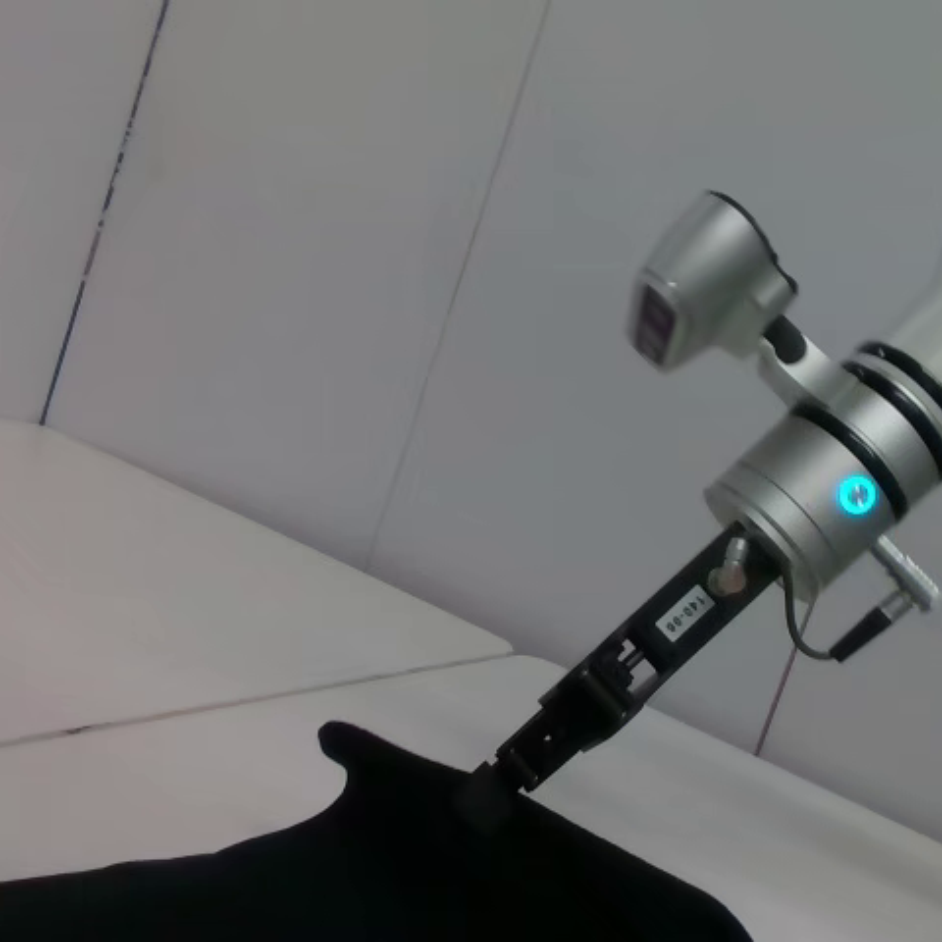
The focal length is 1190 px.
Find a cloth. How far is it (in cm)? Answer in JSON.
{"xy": [389, 864], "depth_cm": 50.0}
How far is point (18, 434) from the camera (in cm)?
109.7
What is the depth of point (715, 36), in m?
0.934
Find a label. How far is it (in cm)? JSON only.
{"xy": [685, 613], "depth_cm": 50.0}
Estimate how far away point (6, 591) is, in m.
0.688
